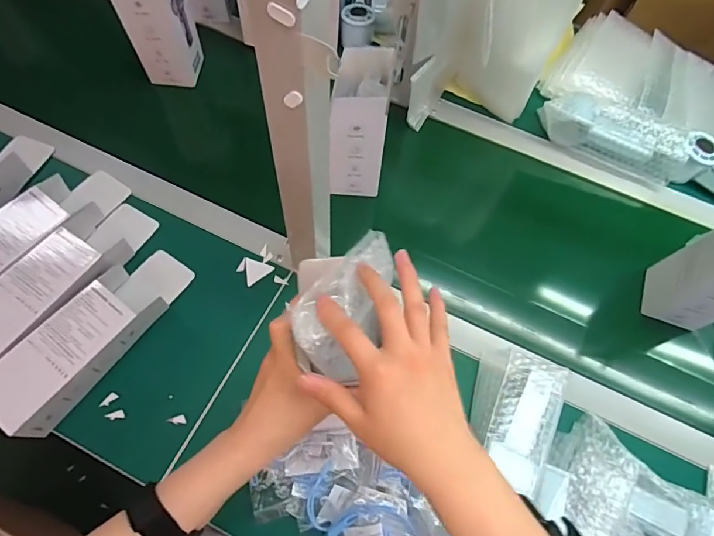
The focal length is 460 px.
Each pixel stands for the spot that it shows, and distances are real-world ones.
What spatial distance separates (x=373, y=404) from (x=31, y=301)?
436mm

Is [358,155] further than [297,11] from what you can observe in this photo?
Yes

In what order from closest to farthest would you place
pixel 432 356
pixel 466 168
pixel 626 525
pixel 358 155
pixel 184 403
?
pixel 432 356 < pixel 626 525 < pixel 184 403 < pixel 358 155 < pixel 466 168

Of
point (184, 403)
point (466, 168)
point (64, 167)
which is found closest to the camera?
point (184, 403)

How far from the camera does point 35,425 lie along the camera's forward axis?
47.8 centimetres

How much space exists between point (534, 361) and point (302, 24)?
437 mm

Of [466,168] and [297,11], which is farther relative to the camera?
[466,168]

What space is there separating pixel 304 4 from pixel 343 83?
0.299 m

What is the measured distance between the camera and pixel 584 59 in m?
0.737

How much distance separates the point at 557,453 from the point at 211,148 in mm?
791

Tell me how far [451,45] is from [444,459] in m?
0.565

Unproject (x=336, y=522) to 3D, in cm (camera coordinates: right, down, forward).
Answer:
(-2.1, 26.3, 47.2)

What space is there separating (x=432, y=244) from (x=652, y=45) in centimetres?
54.9

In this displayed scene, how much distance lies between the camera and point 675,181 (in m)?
0.706

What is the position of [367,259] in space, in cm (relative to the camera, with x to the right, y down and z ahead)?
(0.8, -0.7, 35.6)

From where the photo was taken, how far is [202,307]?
0.588m

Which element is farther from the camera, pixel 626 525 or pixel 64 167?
pixel 64 167

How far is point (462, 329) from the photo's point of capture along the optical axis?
0.787 meters

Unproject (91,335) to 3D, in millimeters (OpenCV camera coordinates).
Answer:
(-284, 72, 488)

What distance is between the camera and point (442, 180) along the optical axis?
101.4 centimetres

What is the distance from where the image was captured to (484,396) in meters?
0.536

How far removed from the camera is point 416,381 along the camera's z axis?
29.7cm

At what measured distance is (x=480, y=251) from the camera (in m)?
1.093
